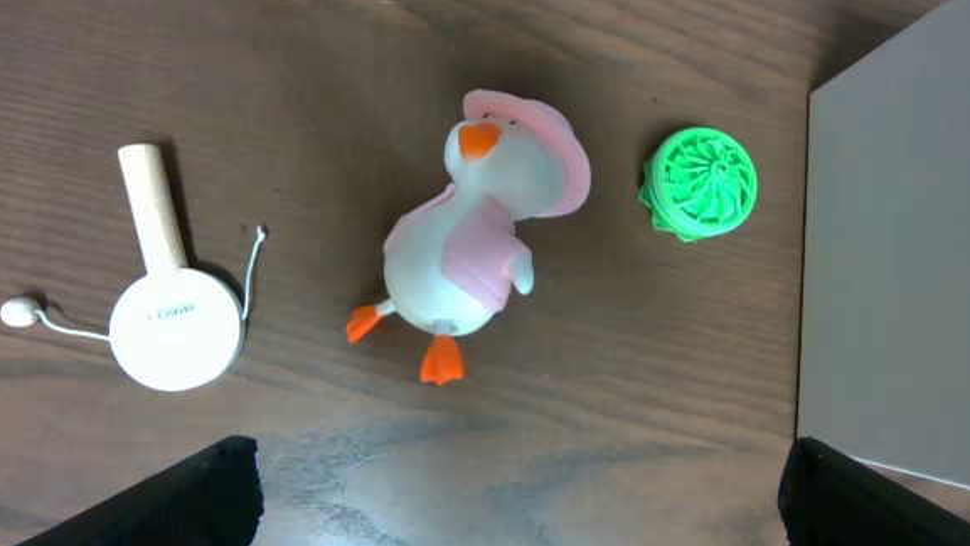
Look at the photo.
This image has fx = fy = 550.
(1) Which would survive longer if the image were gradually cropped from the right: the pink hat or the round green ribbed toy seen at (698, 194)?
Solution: The pink hat.
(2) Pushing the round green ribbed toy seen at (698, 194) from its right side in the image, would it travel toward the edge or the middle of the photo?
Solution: The middle.
